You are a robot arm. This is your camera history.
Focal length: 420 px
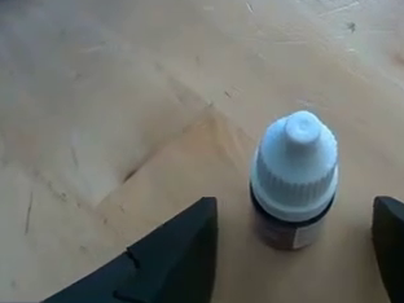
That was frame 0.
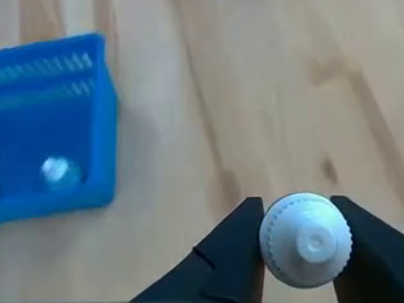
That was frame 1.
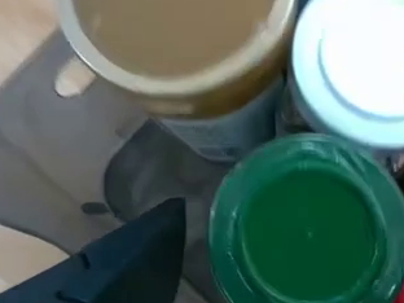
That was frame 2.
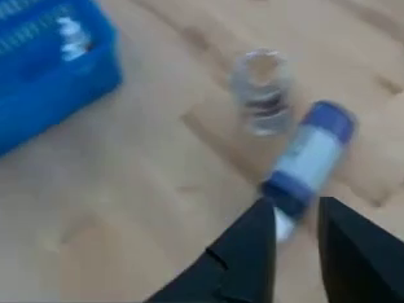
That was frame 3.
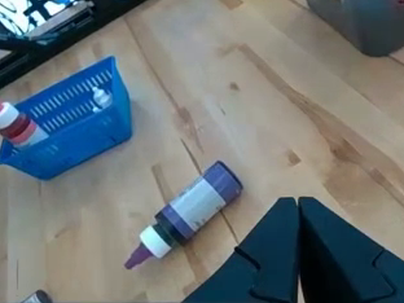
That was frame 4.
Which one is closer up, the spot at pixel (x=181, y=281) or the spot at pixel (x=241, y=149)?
spot at pixel (x=181, y=281)
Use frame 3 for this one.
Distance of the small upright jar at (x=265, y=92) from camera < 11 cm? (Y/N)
N.
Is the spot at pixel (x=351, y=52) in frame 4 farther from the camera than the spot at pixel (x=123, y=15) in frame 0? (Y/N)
Y.
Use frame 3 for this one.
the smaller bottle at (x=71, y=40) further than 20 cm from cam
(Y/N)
Y.
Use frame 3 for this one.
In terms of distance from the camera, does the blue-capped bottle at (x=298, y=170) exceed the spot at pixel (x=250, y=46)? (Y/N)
N.
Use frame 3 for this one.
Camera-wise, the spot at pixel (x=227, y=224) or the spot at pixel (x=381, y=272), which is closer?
spot at pixel (x=381, y=272)
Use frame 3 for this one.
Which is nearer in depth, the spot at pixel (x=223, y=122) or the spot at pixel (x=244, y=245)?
spot at pixel (x=244, y=245)
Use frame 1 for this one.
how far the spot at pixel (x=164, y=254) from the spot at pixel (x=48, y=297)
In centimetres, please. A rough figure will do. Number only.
8
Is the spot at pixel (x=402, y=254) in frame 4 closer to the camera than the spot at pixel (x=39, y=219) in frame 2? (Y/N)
N.
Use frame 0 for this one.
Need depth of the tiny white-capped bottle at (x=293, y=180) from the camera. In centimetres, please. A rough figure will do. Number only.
8
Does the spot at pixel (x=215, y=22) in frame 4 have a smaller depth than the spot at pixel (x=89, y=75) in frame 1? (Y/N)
N.
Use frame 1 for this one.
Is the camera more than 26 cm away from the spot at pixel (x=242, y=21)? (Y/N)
Y.
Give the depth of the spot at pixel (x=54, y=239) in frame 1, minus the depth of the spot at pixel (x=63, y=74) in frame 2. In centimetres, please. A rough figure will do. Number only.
6
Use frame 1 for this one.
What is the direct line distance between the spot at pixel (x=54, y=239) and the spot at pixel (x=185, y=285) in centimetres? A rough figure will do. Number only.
26
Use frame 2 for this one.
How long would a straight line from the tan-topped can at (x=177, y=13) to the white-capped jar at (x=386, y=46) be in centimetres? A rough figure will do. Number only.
5
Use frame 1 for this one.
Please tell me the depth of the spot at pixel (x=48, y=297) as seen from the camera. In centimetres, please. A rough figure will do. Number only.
28
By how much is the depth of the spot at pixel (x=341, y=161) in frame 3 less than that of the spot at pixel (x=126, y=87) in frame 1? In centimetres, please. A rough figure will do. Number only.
6
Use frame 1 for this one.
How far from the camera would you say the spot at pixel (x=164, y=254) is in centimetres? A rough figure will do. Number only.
27
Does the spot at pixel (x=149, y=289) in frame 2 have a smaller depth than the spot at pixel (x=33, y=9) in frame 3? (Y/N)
Y.
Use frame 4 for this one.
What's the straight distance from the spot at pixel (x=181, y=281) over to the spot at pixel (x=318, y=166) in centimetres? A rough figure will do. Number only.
15
